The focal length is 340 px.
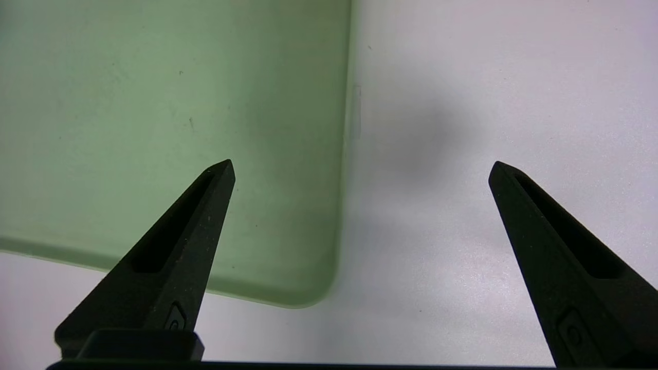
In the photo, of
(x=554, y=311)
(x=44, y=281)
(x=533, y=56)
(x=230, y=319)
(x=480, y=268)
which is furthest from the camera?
(x=44, y=281)

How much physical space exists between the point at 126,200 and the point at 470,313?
24.9cm

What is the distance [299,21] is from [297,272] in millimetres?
158

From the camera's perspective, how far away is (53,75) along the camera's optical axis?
242 millimetres

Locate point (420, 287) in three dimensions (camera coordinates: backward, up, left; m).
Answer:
(-0.208, -0.061, -0.055)

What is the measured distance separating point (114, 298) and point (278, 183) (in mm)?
151

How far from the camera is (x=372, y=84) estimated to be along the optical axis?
19.6 centimetres

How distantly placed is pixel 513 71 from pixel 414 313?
15.3 cm

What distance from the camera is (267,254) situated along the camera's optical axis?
0.23 meters

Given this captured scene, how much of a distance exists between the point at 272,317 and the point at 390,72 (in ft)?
0.59

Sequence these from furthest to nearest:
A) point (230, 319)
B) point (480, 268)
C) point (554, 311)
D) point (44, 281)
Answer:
point (44, 281) > point (230, 319) > point (480, 268) > point (554, 311)

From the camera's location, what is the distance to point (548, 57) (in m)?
0.17

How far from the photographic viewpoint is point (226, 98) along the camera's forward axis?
215mm

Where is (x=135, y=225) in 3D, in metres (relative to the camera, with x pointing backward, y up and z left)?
(-0.246, -0.027, 0.145)

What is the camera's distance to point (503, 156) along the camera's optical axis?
0.611 ft

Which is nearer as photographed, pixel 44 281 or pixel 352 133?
pixel 352 133

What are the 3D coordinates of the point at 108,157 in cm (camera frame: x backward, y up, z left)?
(-24.2, 2.3, 16.3)

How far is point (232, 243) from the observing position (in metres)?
0.23

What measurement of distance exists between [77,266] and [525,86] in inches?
13.19

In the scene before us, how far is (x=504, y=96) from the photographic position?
0.18 meters

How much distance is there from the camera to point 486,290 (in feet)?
0.66

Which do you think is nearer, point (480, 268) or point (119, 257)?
point (480, 268)

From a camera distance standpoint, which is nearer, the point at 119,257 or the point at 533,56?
the point at 533,56
